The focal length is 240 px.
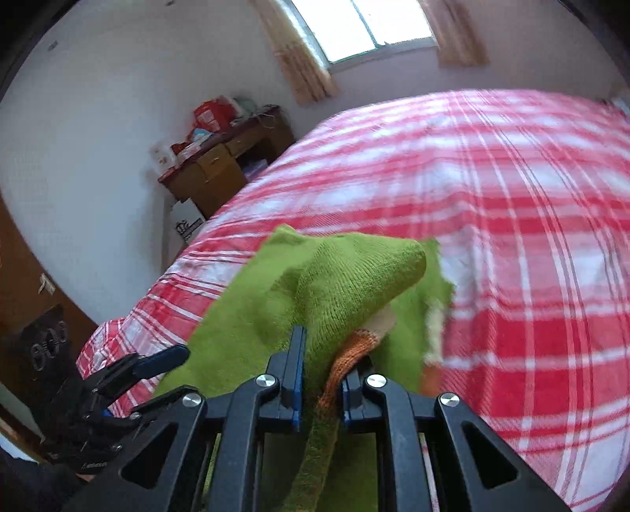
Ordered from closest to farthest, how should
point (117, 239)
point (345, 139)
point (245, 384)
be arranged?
point (245, 384) < point (345, 139) < point (117, 239)

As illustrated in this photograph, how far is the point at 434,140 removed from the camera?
377 millimetres

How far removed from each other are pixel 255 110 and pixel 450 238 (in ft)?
7.710

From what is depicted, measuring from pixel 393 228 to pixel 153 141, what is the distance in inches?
84.12

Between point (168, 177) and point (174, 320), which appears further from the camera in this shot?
point (168, 177)

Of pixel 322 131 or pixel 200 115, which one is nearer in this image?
pixel 322 131

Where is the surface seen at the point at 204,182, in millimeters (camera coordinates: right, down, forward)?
(-756, -591, 1423)

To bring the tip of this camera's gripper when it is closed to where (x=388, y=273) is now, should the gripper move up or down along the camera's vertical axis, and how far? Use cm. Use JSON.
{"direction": "up", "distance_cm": 3.6}

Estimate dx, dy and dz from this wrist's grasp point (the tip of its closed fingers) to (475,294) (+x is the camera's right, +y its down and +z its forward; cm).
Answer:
(11.6, -1.9, 2.2)

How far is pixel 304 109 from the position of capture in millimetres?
1807

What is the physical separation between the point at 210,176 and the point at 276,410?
1.664m

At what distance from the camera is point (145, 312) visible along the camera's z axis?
0.371 m

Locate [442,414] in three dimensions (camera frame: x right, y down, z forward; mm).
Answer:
(39, 45, 59)

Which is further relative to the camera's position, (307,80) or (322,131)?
(307,80)

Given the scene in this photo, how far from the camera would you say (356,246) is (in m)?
0.134

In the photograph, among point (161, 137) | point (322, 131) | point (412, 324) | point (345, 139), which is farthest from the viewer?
point (161, 137)

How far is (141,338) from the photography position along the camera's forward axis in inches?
12.50

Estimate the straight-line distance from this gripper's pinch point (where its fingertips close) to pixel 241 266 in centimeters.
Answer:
23.6

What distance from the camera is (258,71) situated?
160.4 cm

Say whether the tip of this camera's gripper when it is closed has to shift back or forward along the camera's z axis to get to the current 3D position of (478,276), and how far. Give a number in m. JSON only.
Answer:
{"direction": "forward", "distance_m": 0.026}

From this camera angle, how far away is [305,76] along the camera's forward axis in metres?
1.486

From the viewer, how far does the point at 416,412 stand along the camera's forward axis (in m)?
0.064

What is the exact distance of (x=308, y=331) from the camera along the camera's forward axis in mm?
107

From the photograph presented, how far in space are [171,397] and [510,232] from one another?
30.2 cm

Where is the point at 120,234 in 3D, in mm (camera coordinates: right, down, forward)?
(-1463, -269, 1346)

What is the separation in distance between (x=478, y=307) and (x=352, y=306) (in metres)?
0.107

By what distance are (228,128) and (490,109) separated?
1.943 metres
